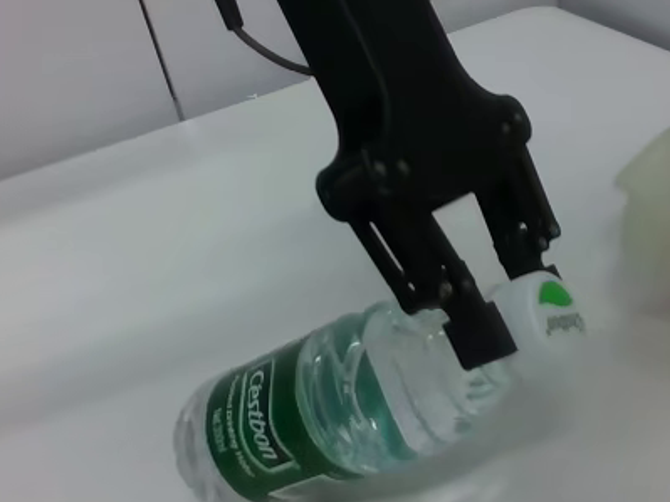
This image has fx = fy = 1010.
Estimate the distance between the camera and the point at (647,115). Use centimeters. About 68.6 cm.
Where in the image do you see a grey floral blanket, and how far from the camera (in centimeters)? Can't see any grey floral blanket.
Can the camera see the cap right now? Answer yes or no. Yes.
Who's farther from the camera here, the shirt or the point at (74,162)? Not found.
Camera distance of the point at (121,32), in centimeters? About 85.1 cm.
